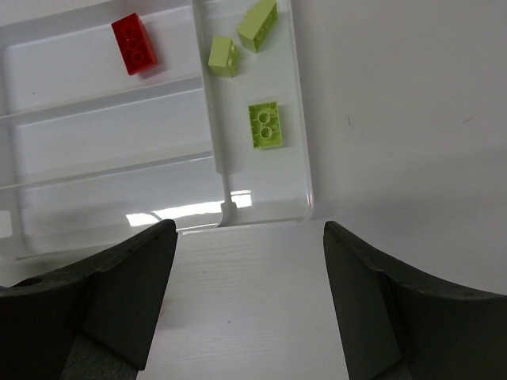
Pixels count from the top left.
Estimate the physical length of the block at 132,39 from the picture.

6.5 cm

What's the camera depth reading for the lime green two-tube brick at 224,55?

32.2 cm

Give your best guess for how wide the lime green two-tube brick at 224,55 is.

3.0 cm

